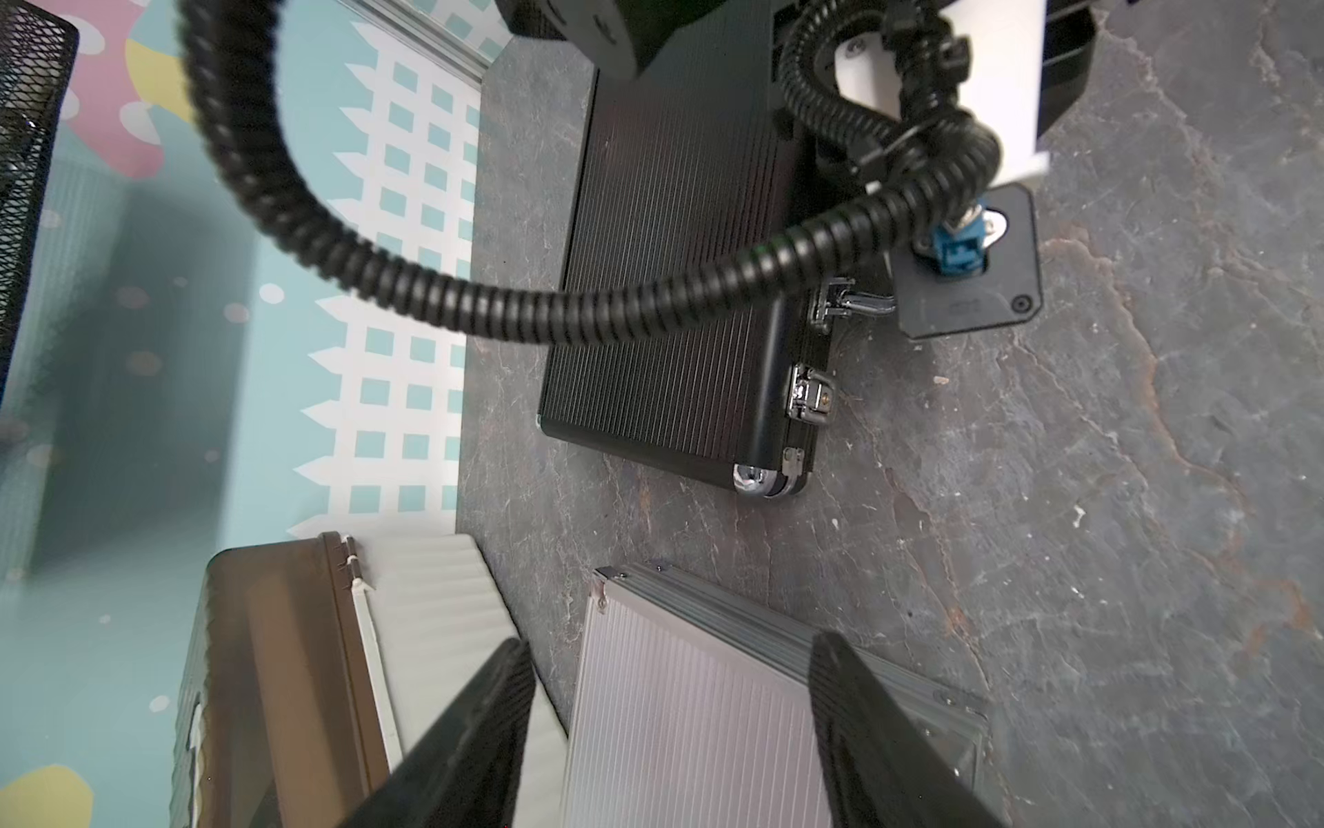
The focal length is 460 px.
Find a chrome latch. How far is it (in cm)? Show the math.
Position in the image: (811, 401)
Edge pixels: (808, 422), (816, 369)
Span in the image = √((816 - 808)² + (422 - 369)²) = 54 px
Actual span ≈ 2.6 cm
Depth = focal length × actual span / span in the image = 460 × 2.6 / 54 = 22.1 cm
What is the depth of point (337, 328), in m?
0.552
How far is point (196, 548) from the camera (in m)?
0.444
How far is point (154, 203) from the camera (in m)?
0.454
